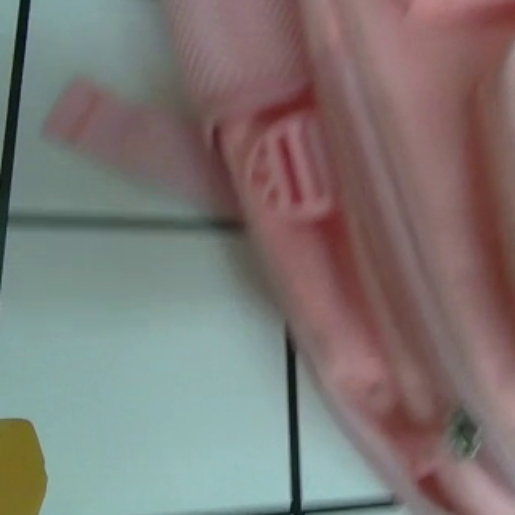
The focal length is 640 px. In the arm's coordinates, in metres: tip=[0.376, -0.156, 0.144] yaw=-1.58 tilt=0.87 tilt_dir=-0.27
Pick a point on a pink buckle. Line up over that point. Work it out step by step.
Pink buckle: pixel (287, 167)
Spot straight below the gripper: (214, 458)
Error right in the image ≈ 0.012 m
Error up in the image ≈ 0.089 m
Image right, in the arm's axes = (cos(yaw), sin(yaw)) = (cos(-1.58), sin(-1.58)) = (-0.009, -1.000)
Image up, in the arm's axes = (-sin(yaw), cos(yaw)) = (1.000, -0.009)
Move = error right · image right + error up · image up = 0.012 · (-0.009, -1.000) + 0.089 · (1.000, -0.009) = (0.089, -0.013) m
Goal = tip + move = (0.376, -0.156) + (0.089, -0.013) = (0.465, -0.169) m
Length of the move = √(0.089² + (-0.013)²) = 0.090 m
Lined up before moving (within 0.02 m)? 0.090 ≥ 0.02, so no
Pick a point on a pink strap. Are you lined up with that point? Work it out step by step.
Pink strap: pixel (153, 145)
Spot straight below the gripper: (214, 458)
Error right in the image ≈ -0.031 m
Error up in the image ≈ 0.110 m
Image right, in the arm's axes = (cos(yaw), sin(yaw)) = (cos(-1.58), sin(-1.58)) = (-0.009, -1.000)
Image up, in the arm's axes = (-sin(yaw), cos(yaw)) = (1.000, -0.009)
Move = error right · image right + error up · image up = -0.031 · (-0.009, -1.000) + 0.110 · (1.000, -0.009) = (0.110, 0.030) m
Goal = tip + move = (0.376, -0.156) + (0.110, 0.030) = (0.486, -0.126) m
Length of the move = √(0.110² + 0.030²) = 0.114 m
Lined up (within 0.02 m)? 0.114 ≥ 0.02, so no
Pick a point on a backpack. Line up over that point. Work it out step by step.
Backpack: pixel (512, 79)
Spot straight below the gripper: (214, 458)
Error right in the image ≈ 0.063 m
Error up in the image ≈ 0.099 m
Image right, in the arm's axes = (cos(yaw), sin(yaw)) = (cos(-1.58), sin(-1.58)) = (-0.009, -1.000)
Image up, in the arm's axes = (-sin(yaw), cos(yaw)) = (1.000, -0.009)
Move = error right · image right + error up · image up = 0.063 · (-0.009, -1.000) + 0.099 · (1.000, -0.009) = (0.098, -0.064) m
Goal = tip + move = (0.376, -0.156) + (0.098, -0.064) = (0.474, -0.220) m
Length of the move = √(0.098² + (-0.064)²) = 0.117 m
Lined up before moving (within 0.02 m)? 0.117 ≥ 0.02, so no
